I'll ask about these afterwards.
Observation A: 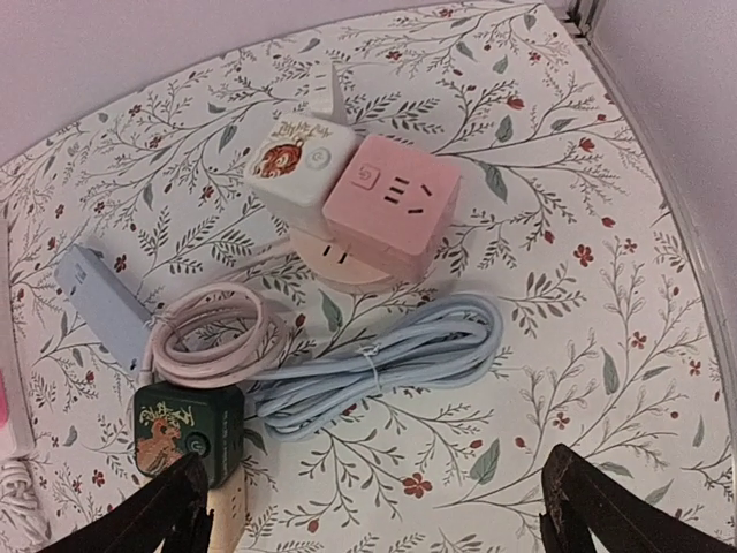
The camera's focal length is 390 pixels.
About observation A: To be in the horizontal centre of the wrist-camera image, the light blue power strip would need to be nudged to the right.
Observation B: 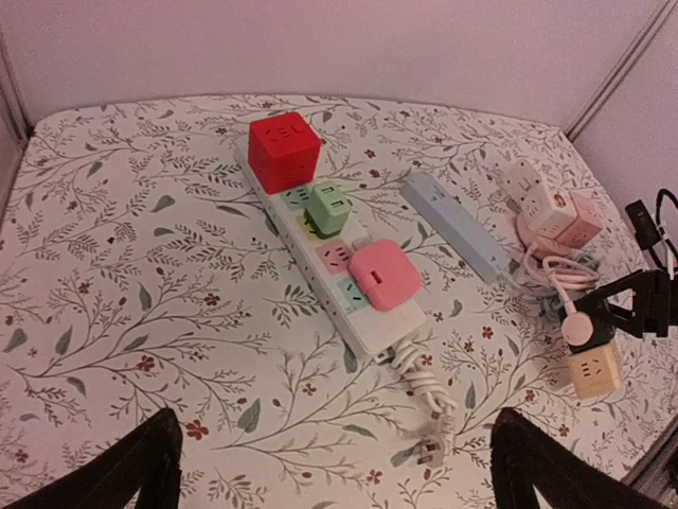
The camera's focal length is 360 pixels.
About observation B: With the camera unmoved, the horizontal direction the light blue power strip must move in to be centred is left.
